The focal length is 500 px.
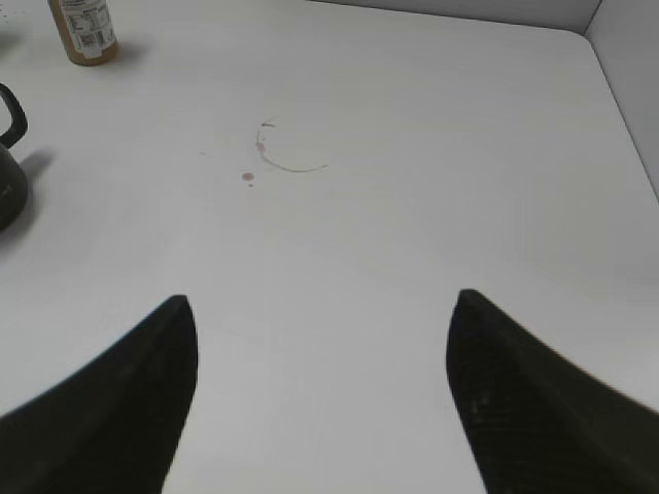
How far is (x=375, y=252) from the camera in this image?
15.74 inches

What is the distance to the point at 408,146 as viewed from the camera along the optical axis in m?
0.48

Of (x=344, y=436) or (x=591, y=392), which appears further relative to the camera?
(x=344, y=436)

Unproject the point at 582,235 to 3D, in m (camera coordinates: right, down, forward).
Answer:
(0.210, 0.006, 0.426)

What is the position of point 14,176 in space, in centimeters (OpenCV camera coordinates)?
(-23.7, -3.9, 38.2)

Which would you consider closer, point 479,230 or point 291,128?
point 479,230

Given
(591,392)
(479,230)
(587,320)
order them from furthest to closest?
(479,230), (587,320), (591,392)

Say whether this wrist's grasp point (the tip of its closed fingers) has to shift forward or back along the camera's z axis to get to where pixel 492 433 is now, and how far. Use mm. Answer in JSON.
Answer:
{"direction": "back", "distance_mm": 23}

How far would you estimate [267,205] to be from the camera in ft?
1.38

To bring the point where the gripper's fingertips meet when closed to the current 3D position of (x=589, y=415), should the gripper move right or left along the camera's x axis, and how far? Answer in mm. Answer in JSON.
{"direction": "right", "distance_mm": 38}

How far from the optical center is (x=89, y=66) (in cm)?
51.7

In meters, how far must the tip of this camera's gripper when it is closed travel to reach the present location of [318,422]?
0.22

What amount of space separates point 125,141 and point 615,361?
431 mm

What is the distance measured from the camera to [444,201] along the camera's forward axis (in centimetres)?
43.8

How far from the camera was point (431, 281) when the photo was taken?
0.39 metres

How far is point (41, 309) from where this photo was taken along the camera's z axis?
350 mm

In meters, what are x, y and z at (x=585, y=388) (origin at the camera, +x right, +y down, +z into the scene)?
(0.040, 0.025, 0.080)

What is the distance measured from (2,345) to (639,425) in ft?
1.22

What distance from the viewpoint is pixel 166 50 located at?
54.5 centimetres

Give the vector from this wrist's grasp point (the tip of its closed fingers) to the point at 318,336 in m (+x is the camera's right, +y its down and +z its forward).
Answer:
(-0.008, 0.050, 0.231)

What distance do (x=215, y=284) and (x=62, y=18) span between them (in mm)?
309

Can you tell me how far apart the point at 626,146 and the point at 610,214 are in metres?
0.10

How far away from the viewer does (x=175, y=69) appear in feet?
1.72

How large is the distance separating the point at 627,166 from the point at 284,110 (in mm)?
332

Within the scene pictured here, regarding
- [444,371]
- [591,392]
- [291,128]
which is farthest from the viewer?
[291,128]

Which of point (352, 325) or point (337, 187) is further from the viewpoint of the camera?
point (337, 187)

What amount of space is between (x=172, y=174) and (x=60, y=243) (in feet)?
0.34
